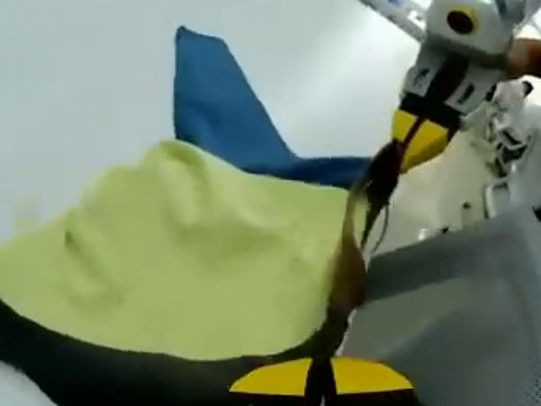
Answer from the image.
1. Is the distance from the camera to the spot at column 391, row 57 greater than the distance to the spot at column 464, row 21? Reply YES or NO.
YES.
2. closer to camera: the spot at column 502, row 294 or the spot at column 122, row 171?
The spot at column 502, row 294.
3. Could you estimate how far the spot at column 122, row 209 is from the camera, in mm?
242 mm.
4. What's the range from the camera to the spot at column 208, row 176, in mm?
274 mm.
5. Next, the distance between the spot at column 208, row 176 and the spot at column 502, row 294. Give it in mm.
258 mm.
